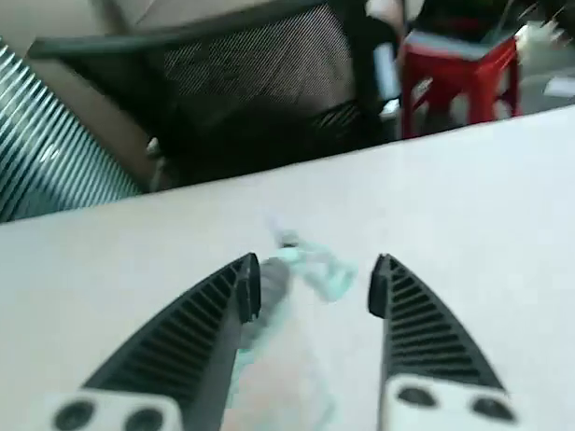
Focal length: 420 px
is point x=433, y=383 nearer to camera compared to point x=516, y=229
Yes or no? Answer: yes
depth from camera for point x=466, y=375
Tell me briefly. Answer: Around 87 millimeters.
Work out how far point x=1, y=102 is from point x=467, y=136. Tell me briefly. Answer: About 940 millimeters, straight-line.
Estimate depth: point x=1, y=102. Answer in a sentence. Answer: It's about 916 millimeters away.
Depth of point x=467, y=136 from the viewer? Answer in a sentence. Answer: It's about 515 millimeters away.
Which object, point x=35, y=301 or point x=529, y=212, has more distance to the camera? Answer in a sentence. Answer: Point x=35, y=301 lies farther out.
